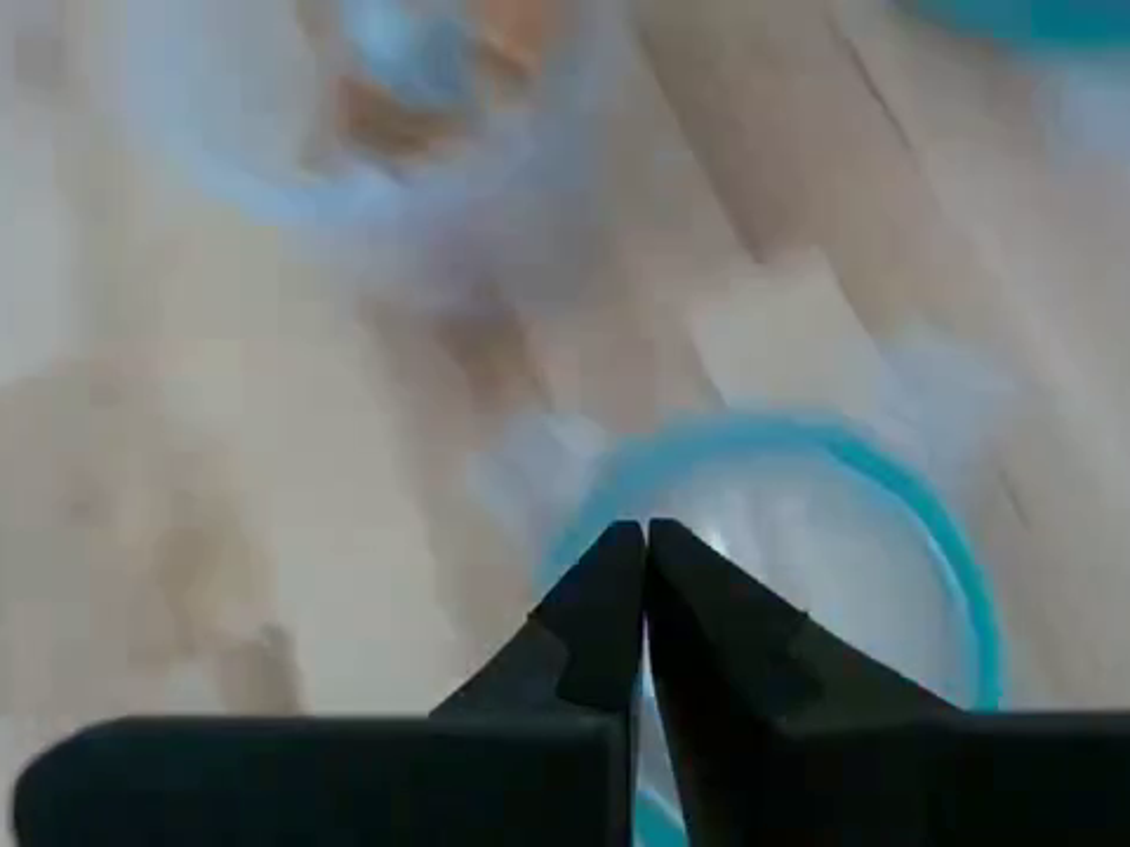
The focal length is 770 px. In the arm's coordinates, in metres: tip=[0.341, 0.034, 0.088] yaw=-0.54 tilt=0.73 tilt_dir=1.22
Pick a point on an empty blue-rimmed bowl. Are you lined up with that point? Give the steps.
Empty blue-rimmed bowl: at (827, 530)
Going straight down, the gripper lands at: (683, 623)
Offset right in the image ≈ 0.038 m
Offset up in the image ≈ 0.023 m
Image right, in the arm's axes = (cos(yaw), sin(yaw)) = (cos(-0.54), sin(-0.54)) = (0.858, -0.514)
Image up, in the arm's axes = (-sin(yaw), cos(yaw)) = (0.514, 0.858)
Move = offset right × image right + offset up × image up = 0.038 × (0.858, -0.514) + 0.023 × (0.514, 0.858) = (0.044, 0.000) m
New position = tip + move = (0.341, 0.034) + (0.044, 0.000) = (0.385, 0.034) m
Length of the move = √(0.044² + 0.000²) = 0.044 m
Lined up (within 0.02 m)? 0.044 ≥ 0.02, so no
